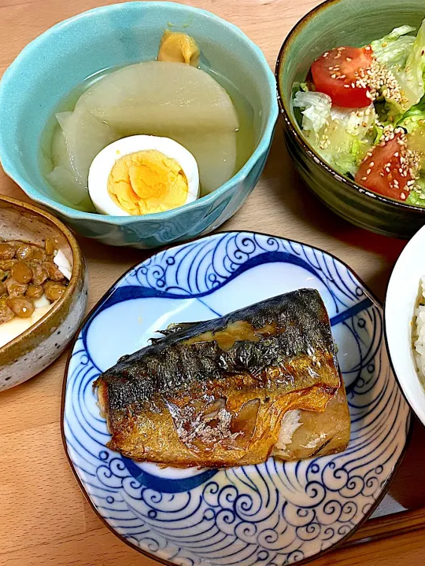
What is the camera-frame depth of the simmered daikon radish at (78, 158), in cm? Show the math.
Opposite edges: (92, 114), (63, 199)
Physical size across the line of sight ≈ 4.9 cm
Apparent size = √((92 - 63)² + (199 - 114)²) = 90 px
Focal length ≈ 590 px
Depth = focal length · physical size / apparent size = 590 · 4.9 / 90 = 32.1 cm
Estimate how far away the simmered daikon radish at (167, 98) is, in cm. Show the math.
Opposite edges: (74, 108), (235, 109)
Physical size across the line of sight ≈ 8.9 cm
Apparent size = √((235 - 74)² + (109 - 108)²) = 161 px
Depth = focal length · physical size / apparent size = 590 · 8.9 / 161 = 32.6 cm
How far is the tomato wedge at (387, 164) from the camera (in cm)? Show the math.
Opposite edges: (398, 127), (398, 200)
Physical size across the line of sight ≈ 3.8 cm
Apparent size = 200 - 127 = 73 px
Depth = focal length · physical size / apparent size = 590 · 3.8 / 73 = 30.7 cm
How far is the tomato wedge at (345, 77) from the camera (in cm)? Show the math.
Opposite edges: (310, 69), (370, 69)
Physical size across the line of sight ≈ 3.3 cm
Apparent size = 370 - 310 = 60 px
Depth = focal length · physical size / apparent size = 590 · 3.3 / 60 = 32.5 cm
